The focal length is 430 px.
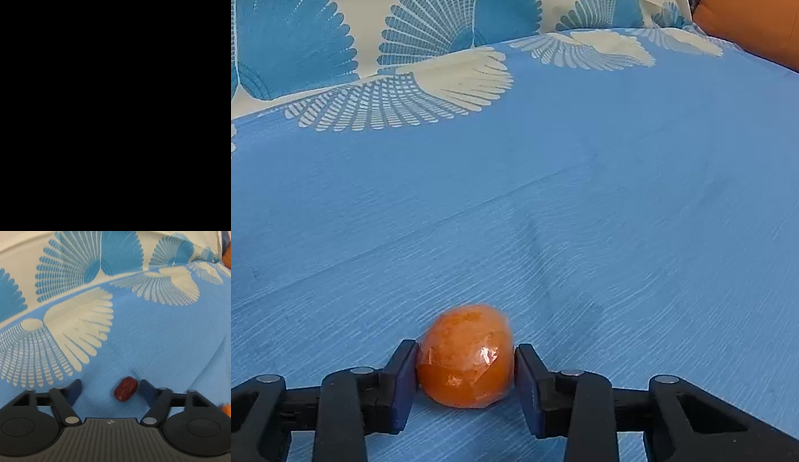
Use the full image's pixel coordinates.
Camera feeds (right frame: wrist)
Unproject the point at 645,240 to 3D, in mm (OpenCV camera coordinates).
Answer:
(73, 5, 232)

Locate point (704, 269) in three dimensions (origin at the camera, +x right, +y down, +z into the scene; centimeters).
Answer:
(10.3, 2.0, 21.6)

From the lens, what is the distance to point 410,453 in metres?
0.124

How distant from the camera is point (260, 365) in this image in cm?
14.4

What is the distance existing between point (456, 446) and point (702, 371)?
10.4 centimetres

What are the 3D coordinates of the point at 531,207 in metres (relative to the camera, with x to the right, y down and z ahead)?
(0.009, -0.013, 0.248)

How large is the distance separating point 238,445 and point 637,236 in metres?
0.216

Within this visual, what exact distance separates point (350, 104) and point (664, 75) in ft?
1.300

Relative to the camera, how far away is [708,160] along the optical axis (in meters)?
0.329

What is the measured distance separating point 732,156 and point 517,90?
21.4 cm

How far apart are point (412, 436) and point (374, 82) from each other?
0.362 m

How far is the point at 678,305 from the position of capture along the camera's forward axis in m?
0.192

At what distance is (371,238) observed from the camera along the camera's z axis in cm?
21.4

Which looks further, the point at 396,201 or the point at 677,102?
the point at 677,102

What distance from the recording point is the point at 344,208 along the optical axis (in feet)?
0.767

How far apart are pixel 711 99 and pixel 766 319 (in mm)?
370

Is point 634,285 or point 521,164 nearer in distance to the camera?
point 634,285

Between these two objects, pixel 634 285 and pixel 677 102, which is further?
pixel 677 102

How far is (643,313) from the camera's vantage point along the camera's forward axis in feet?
0.612

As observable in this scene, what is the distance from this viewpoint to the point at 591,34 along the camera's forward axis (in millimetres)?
621

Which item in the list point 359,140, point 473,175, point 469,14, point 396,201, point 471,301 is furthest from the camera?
point 469,14

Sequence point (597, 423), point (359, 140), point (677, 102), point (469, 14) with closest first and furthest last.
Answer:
point (597, 423) < point (359, 140) < point (677, 102) < point (469, 14)

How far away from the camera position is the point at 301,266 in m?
0.192
